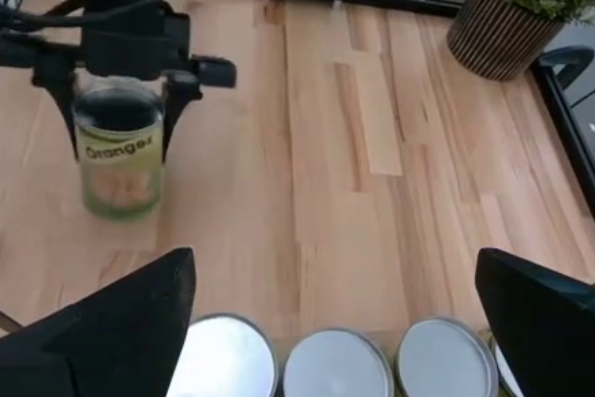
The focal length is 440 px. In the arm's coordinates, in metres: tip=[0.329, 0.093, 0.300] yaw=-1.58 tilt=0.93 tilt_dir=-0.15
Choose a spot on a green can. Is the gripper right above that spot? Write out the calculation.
Green can: pixel (120, 150)
Where the gripper would land: (263, 376)
Error right in the image ~ -0.120 m
Error up in the image ~ 0.167 m
Image right, in the arm's axes = (cos(yaw), sin(yaw)) = (cos(-1.58), sin(-1.58)) = (-0.009, -1.000)
Image up, in the arm's axes = (-sin(yaw), cos(yaw)) = (1.000, -0.009)
Move = error right * image right + error up * image up = -0.120 * (-0.009, -1.000) + 0.167 * (1.000, -0.009) = (0.168, 0.118) m
Target = tip + move = (0.329, 0.093) + (0.168, 0.118) = (0.497, 0.211) m
Distance to move = sqrt(0.168**2 + 0.118**2) = 0.205 m
Lined up (within 0.02 m)? 0.205 >= 0.02, so no
